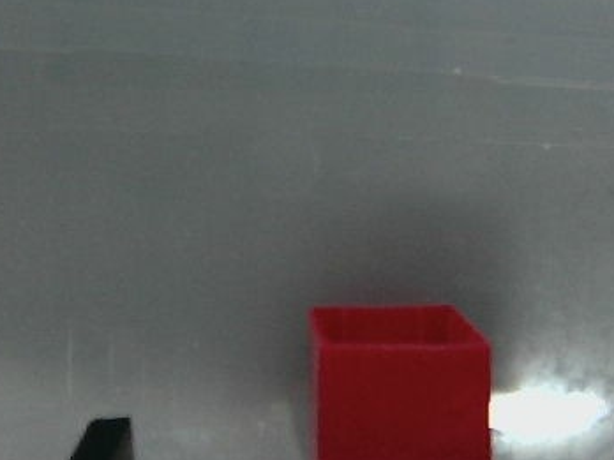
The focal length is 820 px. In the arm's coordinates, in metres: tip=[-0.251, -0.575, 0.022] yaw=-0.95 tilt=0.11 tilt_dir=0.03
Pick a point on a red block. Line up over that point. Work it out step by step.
Red block: pixel (403, 370)
Going straight down, the gripper lands at: (381, 428)
Gap right in the image ≈ 0.002 m
Gap up in the image ≈ 0.016 m
Image right, in the arm's axes = (cos(yaw), sin(yaw)) = (cos(-0.95), sin(-0.95)) = (0.582, -0.813)
Image up, in the arm's axes = (-sin(yaw), cos(yaw)) = (0.813, 0.582)
Move = gap right · image right + gap up · image up = 0.002 · (0.582, -0.813) + 0.016 · (0.813, 0.582) = (0.014, 0.008) m
New position = tip + move = (-0.251, -0.575) + (0.014, 0.008) = (-0.237, -0.567) m
Distance to move = √(0.014² + 0.008²) = 0.016 m
Already lined up (within 0.02 m)? 0.016 < 0.02, so yes
